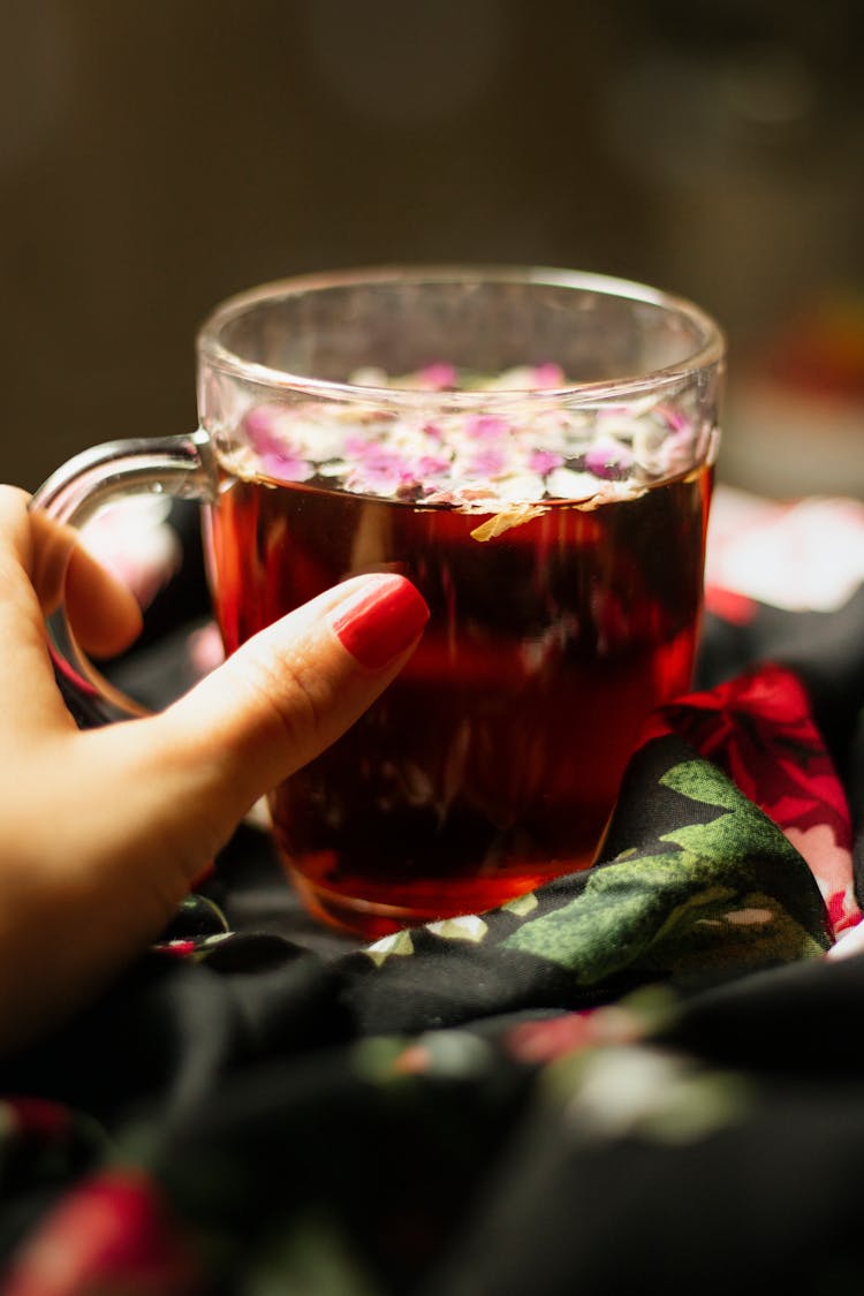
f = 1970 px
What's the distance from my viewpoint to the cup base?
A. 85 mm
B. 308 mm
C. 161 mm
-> B
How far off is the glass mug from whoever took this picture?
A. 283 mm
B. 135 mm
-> A
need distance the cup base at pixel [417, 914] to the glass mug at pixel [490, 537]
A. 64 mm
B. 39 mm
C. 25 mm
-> A
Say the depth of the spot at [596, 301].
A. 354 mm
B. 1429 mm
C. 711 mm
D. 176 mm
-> A
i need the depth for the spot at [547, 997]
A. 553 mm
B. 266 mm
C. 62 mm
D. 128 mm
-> B
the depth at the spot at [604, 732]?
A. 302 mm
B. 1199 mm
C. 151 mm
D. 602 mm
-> A
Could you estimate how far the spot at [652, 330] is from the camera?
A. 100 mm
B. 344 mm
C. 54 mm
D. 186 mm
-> B
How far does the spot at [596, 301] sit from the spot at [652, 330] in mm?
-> 15 mm
